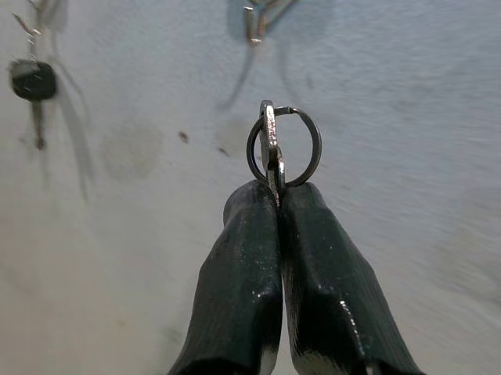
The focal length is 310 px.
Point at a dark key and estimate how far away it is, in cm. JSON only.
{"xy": [34, 78], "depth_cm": 27.6}
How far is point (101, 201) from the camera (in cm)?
29.9
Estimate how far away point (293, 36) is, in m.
0.171
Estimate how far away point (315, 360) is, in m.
0.062
